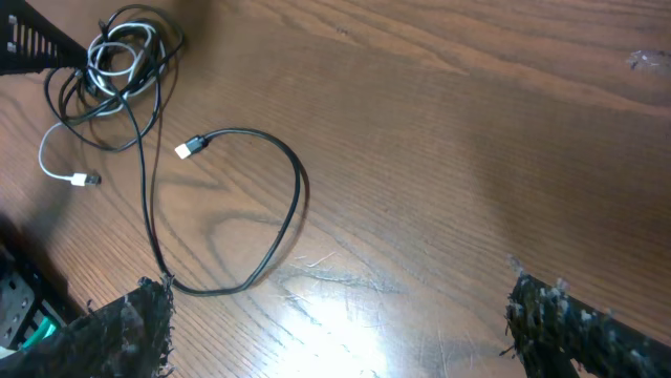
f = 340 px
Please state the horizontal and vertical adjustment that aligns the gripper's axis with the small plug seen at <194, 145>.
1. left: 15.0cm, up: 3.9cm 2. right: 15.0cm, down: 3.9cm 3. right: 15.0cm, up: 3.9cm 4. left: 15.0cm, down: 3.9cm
4
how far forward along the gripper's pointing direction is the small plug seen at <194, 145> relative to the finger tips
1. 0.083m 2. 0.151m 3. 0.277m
3
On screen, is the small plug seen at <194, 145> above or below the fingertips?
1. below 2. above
2
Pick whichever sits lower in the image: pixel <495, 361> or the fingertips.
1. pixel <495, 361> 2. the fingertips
1
